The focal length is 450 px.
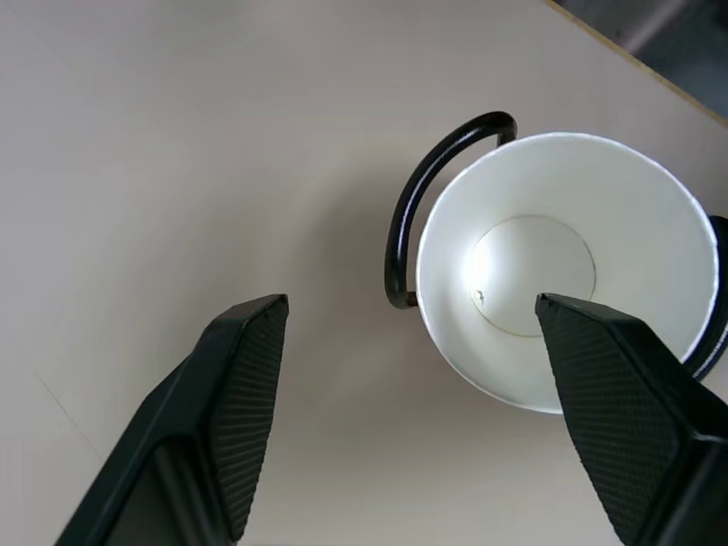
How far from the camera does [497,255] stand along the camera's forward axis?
20.4 cm

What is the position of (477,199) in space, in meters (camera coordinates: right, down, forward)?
(0.042, -0.028, 0.167)

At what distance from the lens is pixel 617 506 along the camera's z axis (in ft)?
0.236

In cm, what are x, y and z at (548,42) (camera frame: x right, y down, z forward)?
(9.8, -12.3, 23.5)

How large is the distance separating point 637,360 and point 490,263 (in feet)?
0.456

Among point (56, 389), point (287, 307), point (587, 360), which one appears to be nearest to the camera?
point (587, 360)

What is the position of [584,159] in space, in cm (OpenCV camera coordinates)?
(7.0, -3.6, 14.1)

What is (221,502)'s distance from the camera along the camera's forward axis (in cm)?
6.4

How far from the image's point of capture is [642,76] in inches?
8.83

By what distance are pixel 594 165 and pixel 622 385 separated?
3.73 inches

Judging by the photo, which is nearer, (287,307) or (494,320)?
(287,307)

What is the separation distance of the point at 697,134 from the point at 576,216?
0.332ft

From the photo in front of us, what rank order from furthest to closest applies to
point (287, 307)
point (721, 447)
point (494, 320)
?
point (494, 320) > point (287, 307) > point (721, 447)

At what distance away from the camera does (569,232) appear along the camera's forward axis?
0.191m

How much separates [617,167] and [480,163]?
0.135ft

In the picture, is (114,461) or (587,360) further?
(587,360)

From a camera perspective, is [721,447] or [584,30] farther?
[584,30]

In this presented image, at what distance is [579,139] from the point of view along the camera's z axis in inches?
5.20

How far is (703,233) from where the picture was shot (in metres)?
0.126

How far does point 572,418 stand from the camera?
0.291 feet

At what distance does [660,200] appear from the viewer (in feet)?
0.441

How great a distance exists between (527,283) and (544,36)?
0.137m

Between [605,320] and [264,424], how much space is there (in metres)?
0.064
